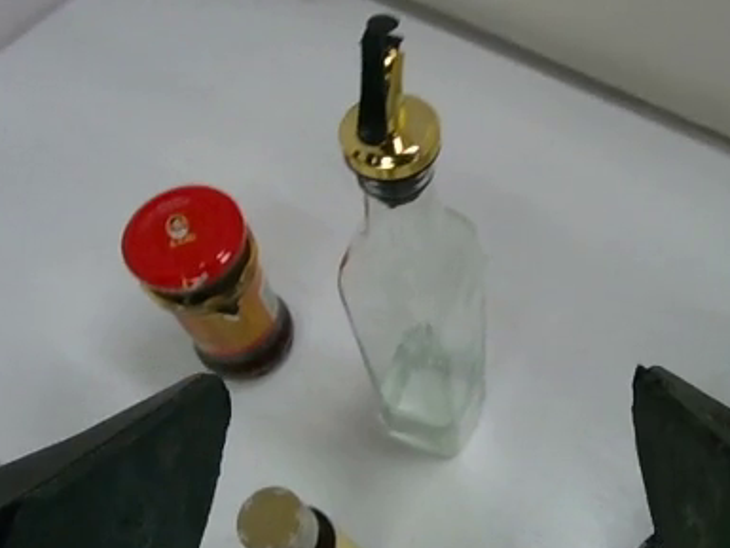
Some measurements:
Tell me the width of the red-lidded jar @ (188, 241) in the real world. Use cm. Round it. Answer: 6 centimetres
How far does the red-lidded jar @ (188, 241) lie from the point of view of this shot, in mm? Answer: 389 millimetres
